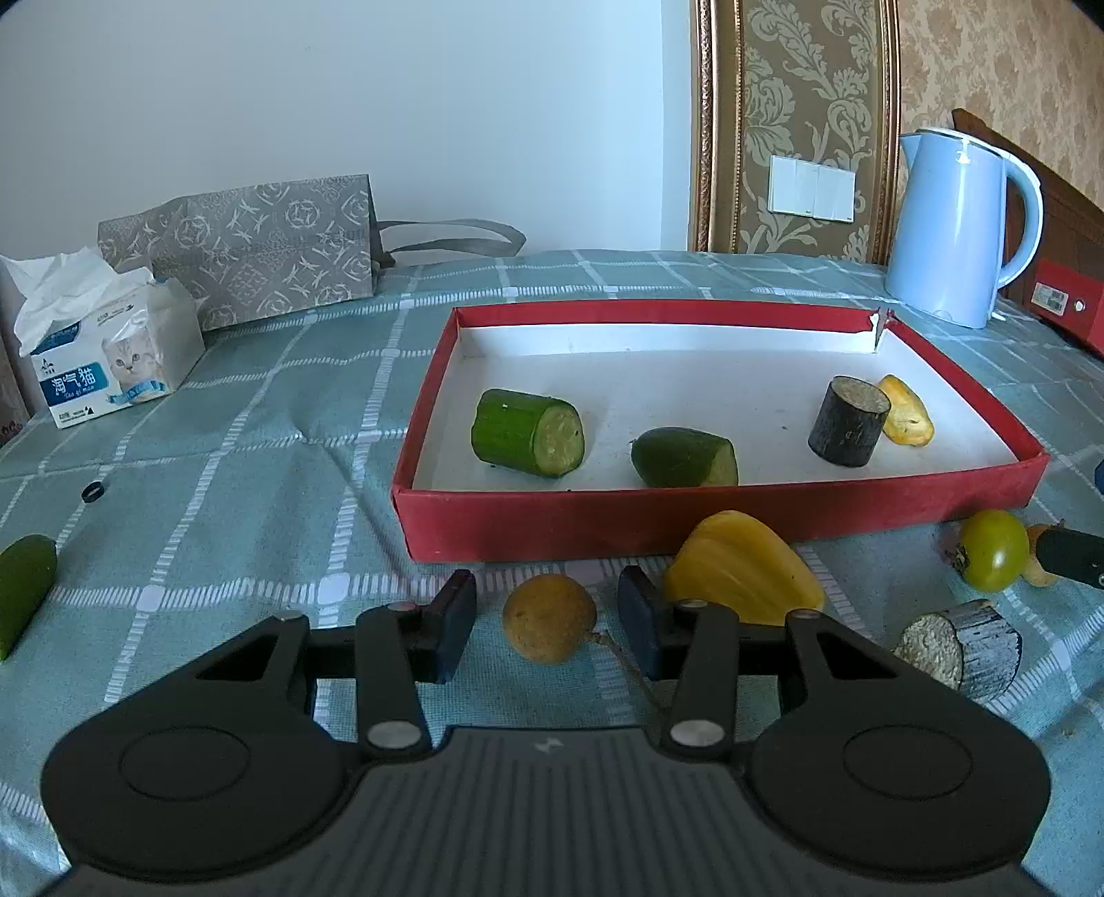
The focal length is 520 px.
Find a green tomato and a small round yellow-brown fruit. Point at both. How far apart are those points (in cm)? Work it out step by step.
Green tomato: at (987, 546), depth ≈ 14.5 cm
Small round yellow-brown fruit: at (550, 611), depth ≈ 14.2 cm
Offset in the image plane ≈ 17.1 cm
Depth offset = 14.5 − 14.2 = 0.3 cm
Straight-line distance = √(offset in the image plane² + depth offset²) = √(17.1² + 0.3²) = 17.1 cm
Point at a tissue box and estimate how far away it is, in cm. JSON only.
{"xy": [139, 343], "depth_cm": 28.0}
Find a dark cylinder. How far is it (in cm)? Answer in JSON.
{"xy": [845, 434], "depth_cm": 22.2}
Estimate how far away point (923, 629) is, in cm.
12.3
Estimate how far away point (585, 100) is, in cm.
61.9
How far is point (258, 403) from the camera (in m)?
0.294
